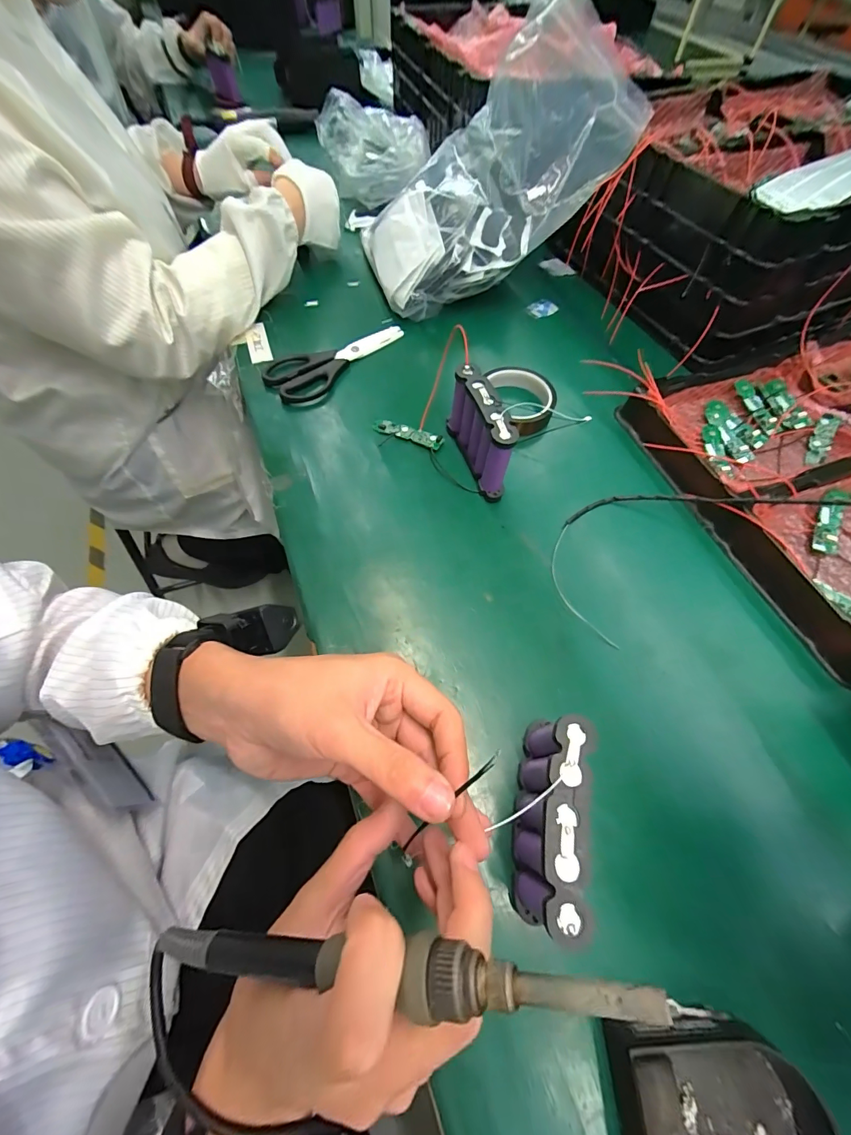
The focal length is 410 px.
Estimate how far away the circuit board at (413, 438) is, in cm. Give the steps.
Opposite edges: (377, 423), (442, 446)
Actual size ≈ 7.6 cm
Size in pixels = √((442 - 377)² + (446 - 423)²) = 69 px
Distance from the camera = focal length × actual size / size in pixels = 410 × 7.6 / 69 = 45.2 cm
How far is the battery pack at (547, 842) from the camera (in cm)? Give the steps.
Opposite edges: (566, 715), (560, 942)
Actual size ≈ 14.1 cm
Size in pixels = √((566 - 560)² + (942 - 715)²) = 227 px
Distance from the camera = focal length × actual size / size in pixels = 410 × 14.1 / 227 = 25.5 cm
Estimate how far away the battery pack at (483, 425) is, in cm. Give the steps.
Opposite edges: (459, 366), (494, 502)
Actual size ≈ 13.8 cm
Size in pixels = √((494 - 459)² + (502 - 366)²) = 140 px
Distance from the camera = focal length × actual size / size in pixels = 410 × 13.8 / 140 = 40.4 cm
